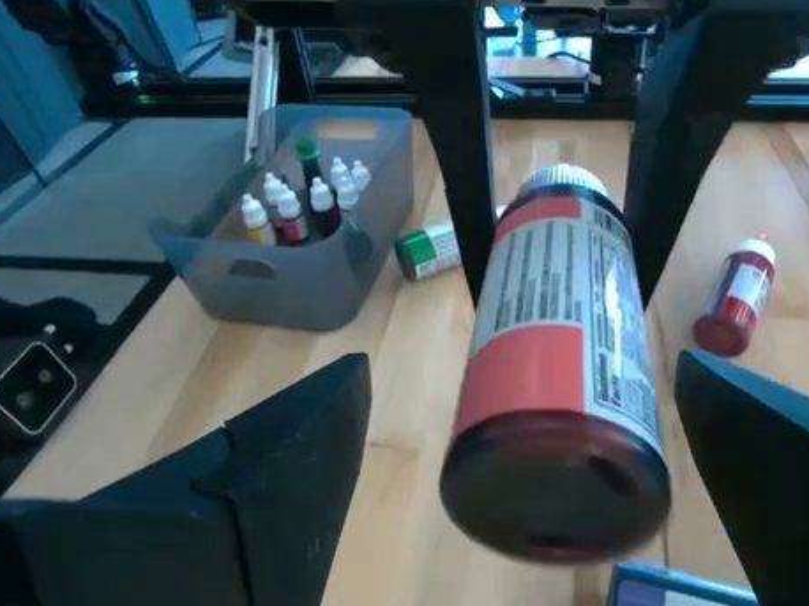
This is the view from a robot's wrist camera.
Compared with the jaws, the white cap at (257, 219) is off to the left.
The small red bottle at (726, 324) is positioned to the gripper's right.
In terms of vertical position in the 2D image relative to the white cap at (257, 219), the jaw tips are further down.
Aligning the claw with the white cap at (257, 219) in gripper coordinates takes 190 millimeters left and 58 millimeters down.
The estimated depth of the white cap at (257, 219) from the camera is 457 millimeters.
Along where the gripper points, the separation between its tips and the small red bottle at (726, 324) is 228 millimeters.
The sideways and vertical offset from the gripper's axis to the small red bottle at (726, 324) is 141 millimeters right and 93 millimeters down.
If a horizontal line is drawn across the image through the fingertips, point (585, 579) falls below it.
